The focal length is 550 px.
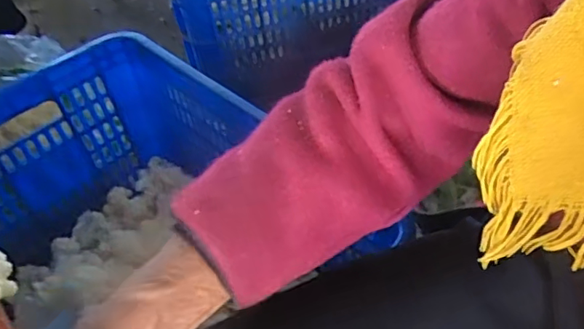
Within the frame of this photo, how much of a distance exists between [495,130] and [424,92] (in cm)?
7.6

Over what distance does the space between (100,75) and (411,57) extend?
0.570 m

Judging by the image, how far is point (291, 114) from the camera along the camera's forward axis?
13.76 inches

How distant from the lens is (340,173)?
333 mm

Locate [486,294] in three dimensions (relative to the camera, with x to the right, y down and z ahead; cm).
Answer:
(12.2, 8.1, 33.8)

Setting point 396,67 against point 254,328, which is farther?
point 254,328

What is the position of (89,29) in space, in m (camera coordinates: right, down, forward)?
(-0.438, -0.298, 1.258)

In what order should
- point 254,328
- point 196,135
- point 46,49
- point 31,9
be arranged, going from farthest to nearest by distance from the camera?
point 31,9
point 46,49
point 196,135
point 254,328

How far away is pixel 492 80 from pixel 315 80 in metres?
0.114

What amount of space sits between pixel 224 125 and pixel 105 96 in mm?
201

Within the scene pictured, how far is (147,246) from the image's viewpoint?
0.714 meters

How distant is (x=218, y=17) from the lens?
0.907 meters

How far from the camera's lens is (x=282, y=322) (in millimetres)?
349

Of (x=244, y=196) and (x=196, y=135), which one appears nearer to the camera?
(x=244, y=196)

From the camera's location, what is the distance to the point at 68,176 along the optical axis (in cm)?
81.9

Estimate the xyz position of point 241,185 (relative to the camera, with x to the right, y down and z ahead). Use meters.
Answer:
(-0.027, 0.012, 0.320)

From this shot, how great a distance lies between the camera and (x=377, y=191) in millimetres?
341

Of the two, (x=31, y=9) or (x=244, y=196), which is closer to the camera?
(x=244, y=196)

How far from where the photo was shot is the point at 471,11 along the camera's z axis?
0.275m

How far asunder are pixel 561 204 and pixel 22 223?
0.748 metres

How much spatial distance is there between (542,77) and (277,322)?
21.9 centimetres

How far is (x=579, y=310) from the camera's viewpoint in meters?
0.317

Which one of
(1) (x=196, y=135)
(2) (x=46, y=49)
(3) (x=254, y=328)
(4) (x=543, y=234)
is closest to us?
(4) (x=543, y=234)
